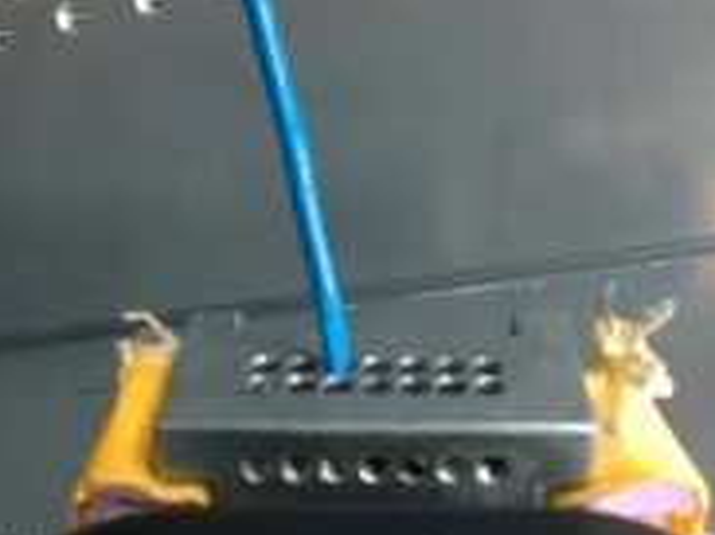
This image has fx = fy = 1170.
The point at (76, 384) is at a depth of 0.281 m.
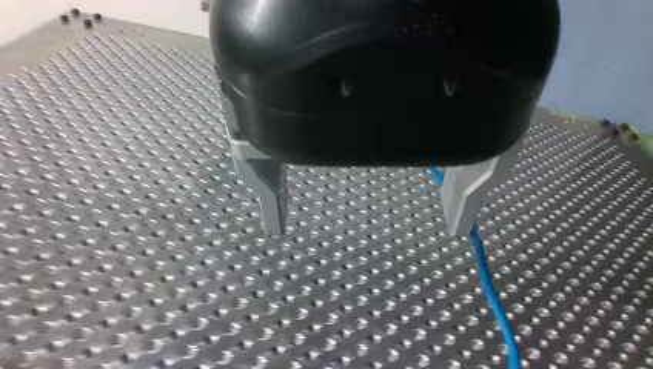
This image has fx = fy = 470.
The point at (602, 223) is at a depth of 0.473 m.
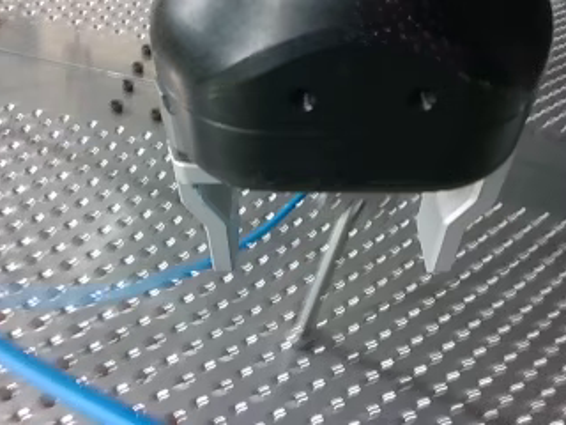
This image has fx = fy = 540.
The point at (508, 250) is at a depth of 0.396 m.
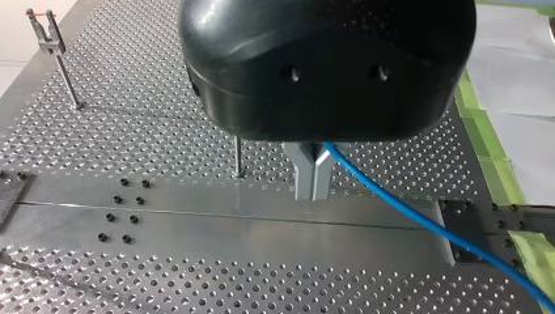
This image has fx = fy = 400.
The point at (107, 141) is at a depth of 0.617 m.
